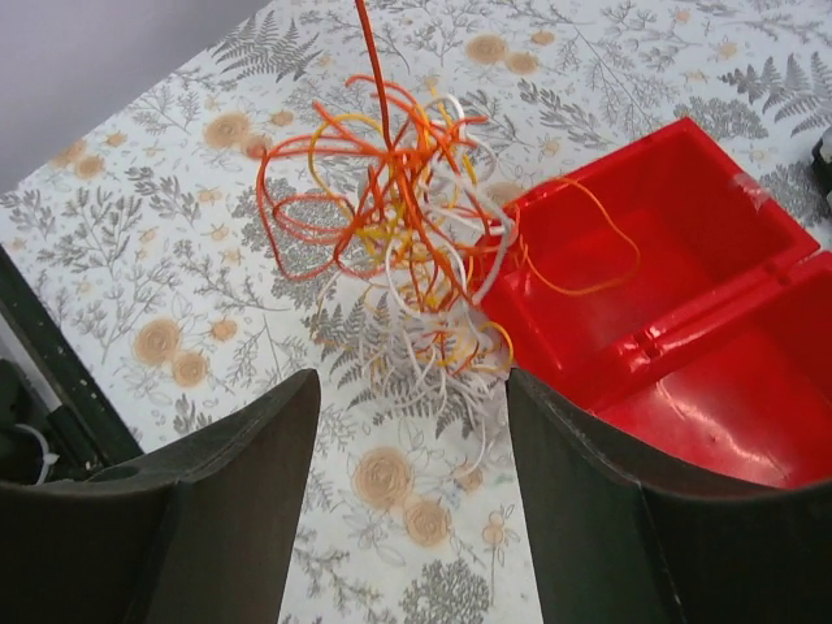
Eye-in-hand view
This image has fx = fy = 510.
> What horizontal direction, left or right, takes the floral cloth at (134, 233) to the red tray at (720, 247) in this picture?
right
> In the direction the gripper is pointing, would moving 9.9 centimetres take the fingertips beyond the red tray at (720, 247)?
no
